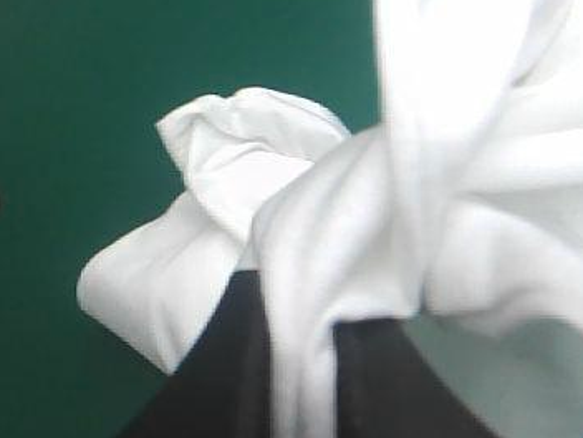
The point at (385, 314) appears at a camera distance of 105 mm.
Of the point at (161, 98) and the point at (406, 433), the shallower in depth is the point at (406, 433).
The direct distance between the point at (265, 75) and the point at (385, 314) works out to 411 mm.
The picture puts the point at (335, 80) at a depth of 474 mm.
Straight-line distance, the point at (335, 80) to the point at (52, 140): 221 mm.
